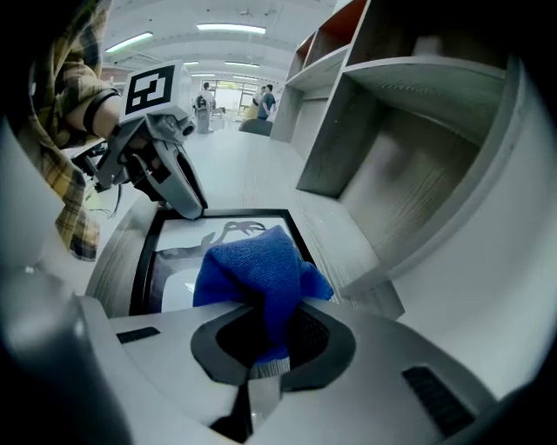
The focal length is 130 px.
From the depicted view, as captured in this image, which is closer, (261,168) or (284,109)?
(261,168)

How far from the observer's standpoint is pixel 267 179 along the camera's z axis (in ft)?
1.055

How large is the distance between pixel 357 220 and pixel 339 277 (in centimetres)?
17.4

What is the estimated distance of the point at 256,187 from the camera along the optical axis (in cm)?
28.1

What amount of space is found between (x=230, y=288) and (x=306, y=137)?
69.3cm

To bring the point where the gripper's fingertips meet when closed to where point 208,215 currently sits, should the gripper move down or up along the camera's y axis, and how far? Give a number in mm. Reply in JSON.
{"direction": "up", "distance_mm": 64}

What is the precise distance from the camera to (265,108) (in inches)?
131.98

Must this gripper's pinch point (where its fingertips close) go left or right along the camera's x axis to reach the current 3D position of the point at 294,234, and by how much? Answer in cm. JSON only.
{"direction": "right", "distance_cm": 3.2}

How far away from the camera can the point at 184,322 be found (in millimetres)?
48

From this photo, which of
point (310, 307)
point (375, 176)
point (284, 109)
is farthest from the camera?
point (284, 109)

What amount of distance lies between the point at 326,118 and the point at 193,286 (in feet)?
1.102

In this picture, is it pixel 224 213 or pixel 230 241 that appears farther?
pixel 224 213

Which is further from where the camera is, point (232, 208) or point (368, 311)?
point (232, 208)

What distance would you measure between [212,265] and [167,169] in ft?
0.372

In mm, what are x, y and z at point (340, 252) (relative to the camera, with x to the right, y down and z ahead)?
(107, 50, 209)

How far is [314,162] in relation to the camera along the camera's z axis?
0.905 feet

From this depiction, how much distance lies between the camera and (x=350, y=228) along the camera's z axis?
0.879 ft

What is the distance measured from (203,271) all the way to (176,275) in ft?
0.154

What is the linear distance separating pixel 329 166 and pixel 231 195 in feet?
0.760

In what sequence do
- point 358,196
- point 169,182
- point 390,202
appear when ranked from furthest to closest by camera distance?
point 358,196, point 390,202, point 169,182

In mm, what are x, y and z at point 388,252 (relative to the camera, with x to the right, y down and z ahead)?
(212, 56, 205)

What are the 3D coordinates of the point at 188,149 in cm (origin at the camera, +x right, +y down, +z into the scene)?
(-30.7, -25.2, 36.3)

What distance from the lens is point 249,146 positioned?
0.504m

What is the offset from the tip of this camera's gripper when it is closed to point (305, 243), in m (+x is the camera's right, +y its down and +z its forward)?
(0.051, -0.021, 0.096)

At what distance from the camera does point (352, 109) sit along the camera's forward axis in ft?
0.632

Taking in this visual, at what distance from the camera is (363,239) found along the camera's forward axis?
253 mm

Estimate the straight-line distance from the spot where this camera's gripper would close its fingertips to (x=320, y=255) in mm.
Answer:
113
